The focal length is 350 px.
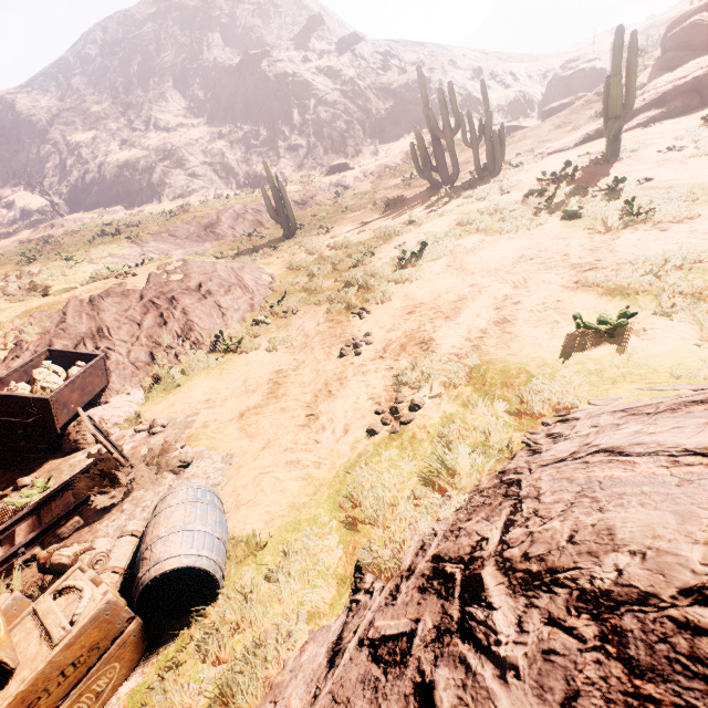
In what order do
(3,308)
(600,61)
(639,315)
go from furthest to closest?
(600,61), (3,308), (639,315)

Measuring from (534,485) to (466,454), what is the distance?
0.92m

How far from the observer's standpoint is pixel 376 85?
47.1 m

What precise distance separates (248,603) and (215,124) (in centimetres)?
6752

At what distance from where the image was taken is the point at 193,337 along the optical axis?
8.72 meters

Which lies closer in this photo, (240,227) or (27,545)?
(27,545)

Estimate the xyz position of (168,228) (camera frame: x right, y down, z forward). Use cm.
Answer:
(-1228, -832, 2347)

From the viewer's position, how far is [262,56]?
5444 cm

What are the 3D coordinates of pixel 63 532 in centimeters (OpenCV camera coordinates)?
(-325, 200, 396)

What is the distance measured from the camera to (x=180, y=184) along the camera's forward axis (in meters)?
44.8

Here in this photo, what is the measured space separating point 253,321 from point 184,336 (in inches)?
69.3

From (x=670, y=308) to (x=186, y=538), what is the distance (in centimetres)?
592

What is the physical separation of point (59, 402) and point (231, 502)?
12.9ft

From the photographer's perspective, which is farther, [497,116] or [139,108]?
[139,108]

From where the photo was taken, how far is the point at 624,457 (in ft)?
5.02

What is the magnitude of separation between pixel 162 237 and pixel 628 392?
25218 mm

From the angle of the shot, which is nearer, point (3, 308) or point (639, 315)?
point (639, 315)

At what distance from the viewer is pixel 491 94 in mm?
42594

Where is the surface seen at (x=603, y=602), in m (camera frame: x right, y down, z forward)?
(0.62, 0.62, 0.88)

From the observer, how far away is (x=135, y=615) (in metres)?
2.55

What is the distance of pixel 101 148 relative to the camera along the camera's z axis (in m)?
53.2

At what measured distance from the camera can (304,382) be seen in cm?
604

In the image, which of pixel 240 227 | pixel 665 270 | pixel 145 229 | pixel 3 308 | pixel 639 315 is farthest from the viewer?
pixel 240 227
